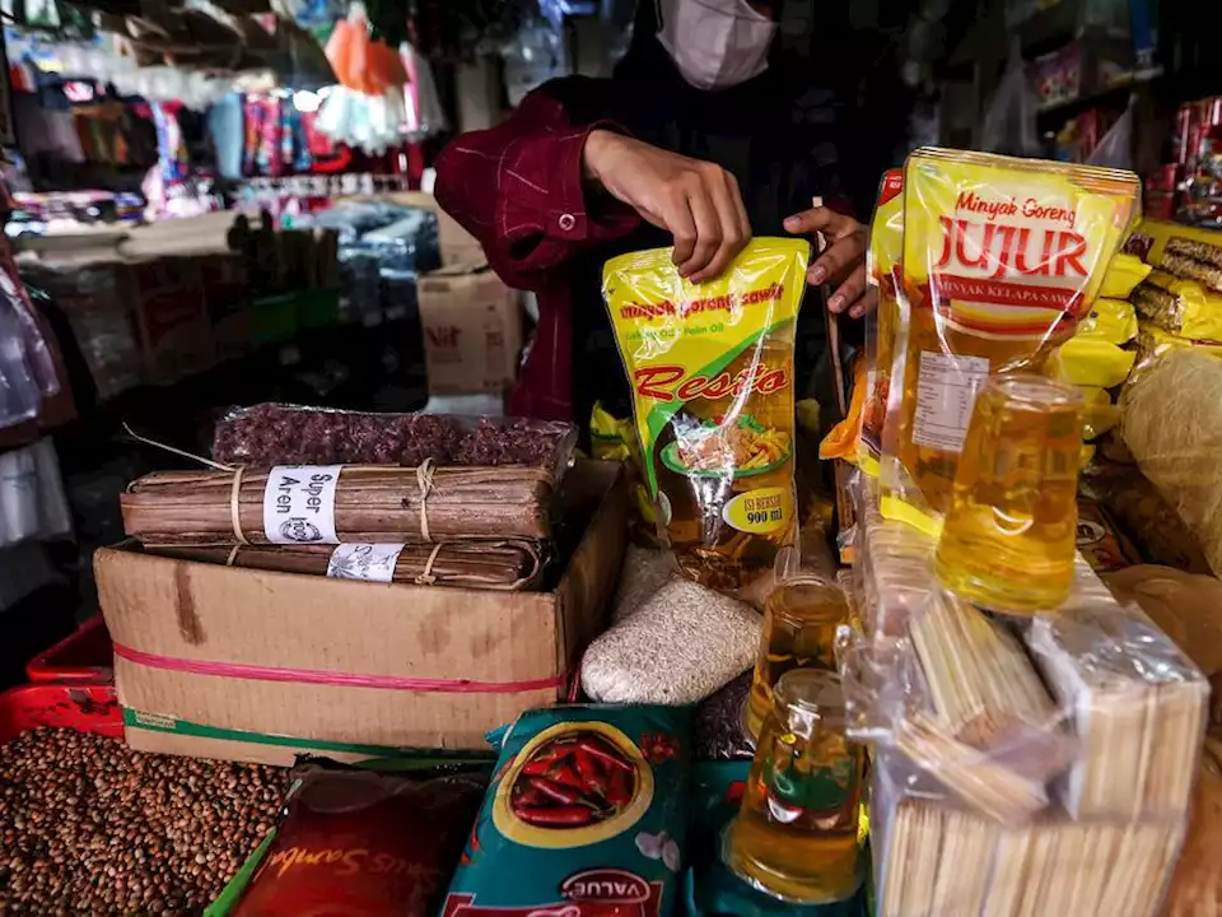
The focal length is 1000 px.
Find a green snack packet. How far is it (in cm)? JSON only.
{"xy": [581, 817], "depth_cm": 60.9}
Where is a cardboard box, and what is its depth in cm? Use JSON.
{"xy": [343, 628], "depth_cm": 74.1}
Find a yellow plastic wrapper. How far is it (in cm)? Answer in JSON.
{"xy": [987, 296], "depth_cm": 62.3}
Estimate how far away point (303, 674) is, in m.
0.761
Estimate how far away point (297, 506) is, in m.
0.746
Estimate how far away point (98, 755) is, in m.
0.827
